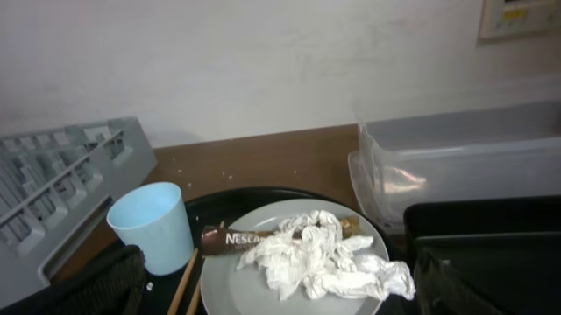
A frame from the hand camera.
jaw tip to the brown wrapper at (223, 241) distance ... 0.22 m
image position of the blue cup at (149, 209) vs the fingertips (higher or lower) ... higher
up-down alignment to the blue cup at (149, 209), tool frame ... 0.13 m down
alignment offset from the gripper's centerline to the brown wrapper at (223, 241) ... 0.06 m to the left, 0.13 m down
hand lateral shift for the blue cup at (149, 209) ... 0.16 m to the left
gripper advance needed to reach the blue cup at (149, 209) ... 0.21 m
